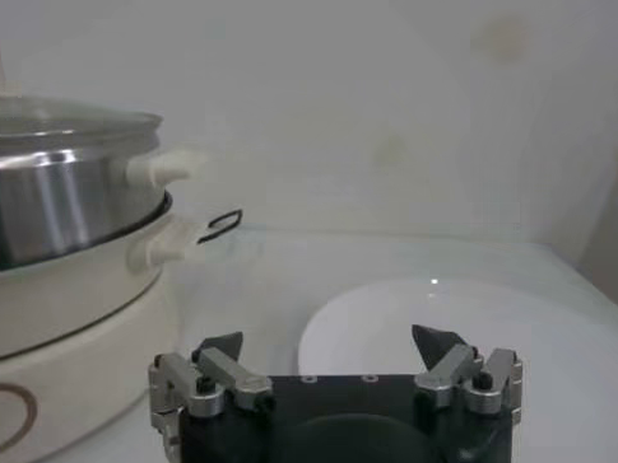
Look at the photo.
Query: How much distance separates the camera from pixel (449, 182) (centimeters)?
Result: About 71.0 centimeters from the camera.
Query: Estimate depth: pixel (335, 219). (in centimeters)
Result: About 74.5 centimeters.
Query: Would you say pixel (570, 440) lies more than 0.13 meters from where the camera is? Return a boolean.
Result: true
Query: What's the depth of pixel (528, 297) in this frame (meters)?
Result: Roughly 0.475 meters from the viewpoint.
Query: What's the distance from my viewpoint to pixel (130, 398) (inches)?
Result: About 12.8 inches from the camera.
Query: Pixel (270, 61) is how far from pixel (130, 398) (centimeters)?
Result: They're about 52.8 centimeters apart.
